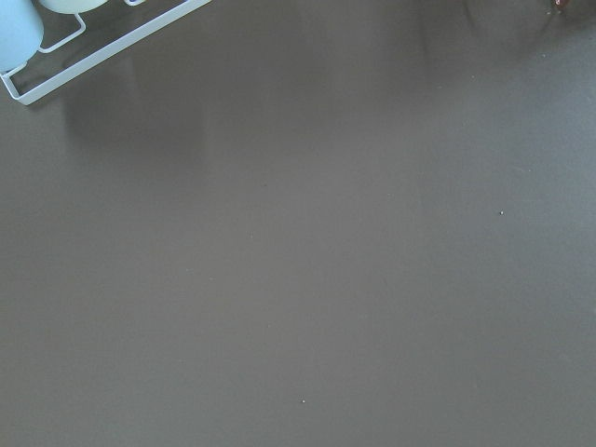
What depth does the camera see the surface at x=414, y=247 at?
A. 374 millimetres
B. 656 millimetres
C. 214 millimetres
A.
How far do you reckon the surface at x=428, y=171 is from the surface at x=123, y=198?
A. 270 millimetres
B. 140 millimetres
A.
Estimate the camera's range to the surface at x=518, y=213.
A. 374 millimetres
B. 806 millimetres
A.
